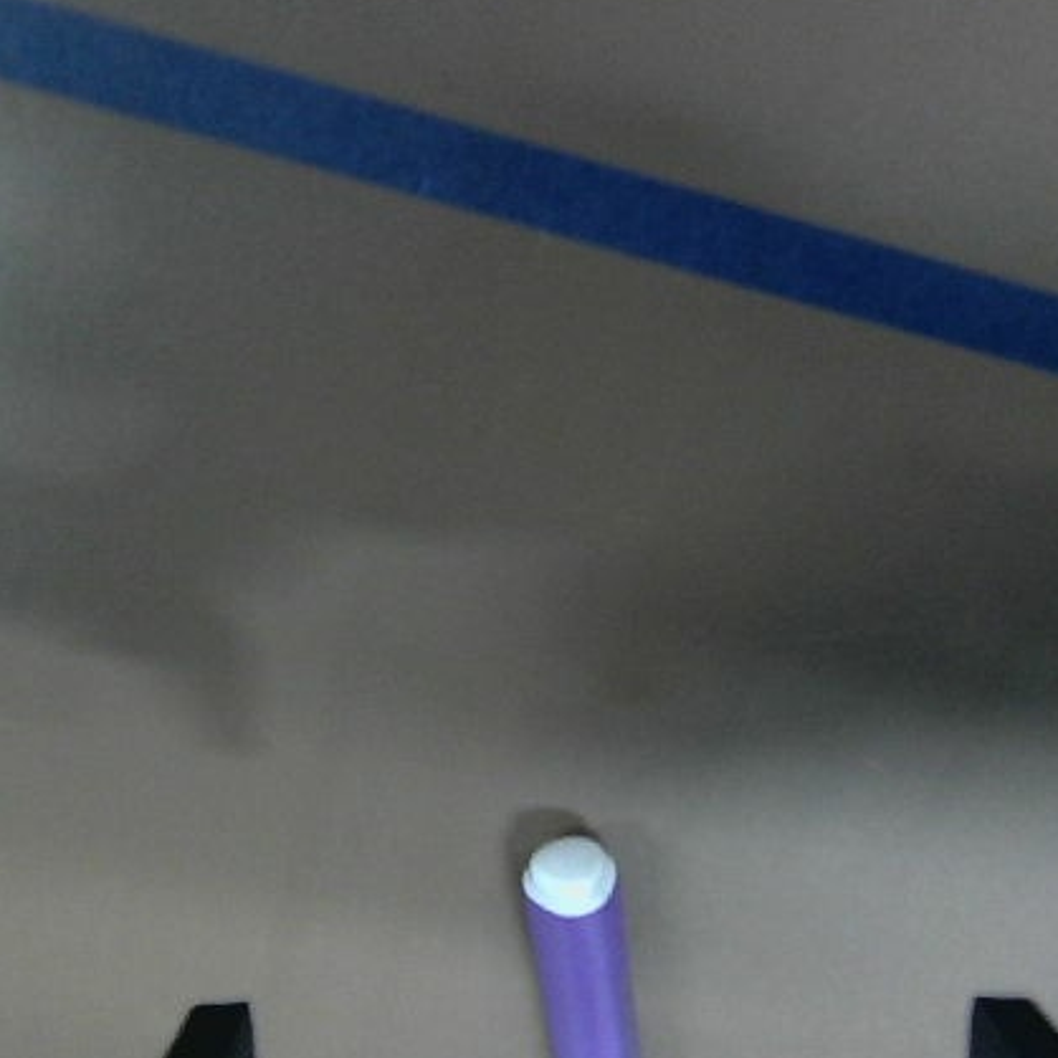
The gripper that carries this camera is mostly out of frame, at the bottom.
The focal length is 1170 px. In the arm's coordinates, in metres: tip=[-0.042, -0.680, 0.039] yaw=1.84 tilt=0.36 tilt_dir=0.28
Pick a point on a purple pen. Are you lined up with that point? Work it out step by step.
Purple pen: pixel (573, 899)
Going straight down, the gripper lands at: (601, 864)
Offset right in the image ≈ -0.004 m
Offset up in the image ≈ -0.005 m
Image right, in the arm's axes = (cos(yaw), sin(yaw)) = (cos(1.84), sin(1.84)) = (-0.266, 0.964)
Image up, in the arm's axes = (-sin(yaw), cos(yaw)) = (-0.964, -0.266)
Move = offset right × image right + offset up × image up = -0.004 × (-0.266, 0.964) + (-0.005) × (-0.964, -0.266) = (0.006, -0.003) m
Target = tip + move = (-0.042, -0.680) + (0.006, -0.003) = (-0.036, -0.683) m
Distance to move = √(0.006² + (-0.003)²) = 0.007 m
Lined up (within 0.02 m)? 0.007 < 0.02, so yes
